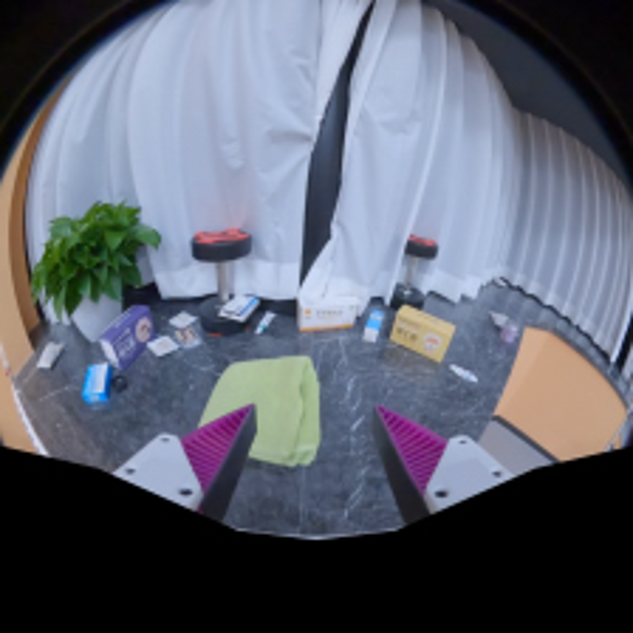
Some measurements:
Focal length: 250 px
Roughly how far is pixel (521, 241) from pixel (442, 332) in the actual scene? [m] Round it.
I get 1.51 m.
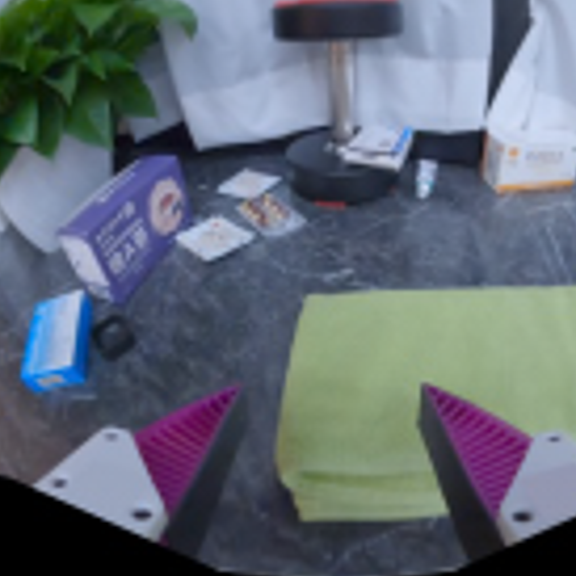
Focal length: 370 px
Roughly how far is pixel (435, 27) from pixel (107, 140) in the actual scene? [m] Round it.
I get 0.44 m.
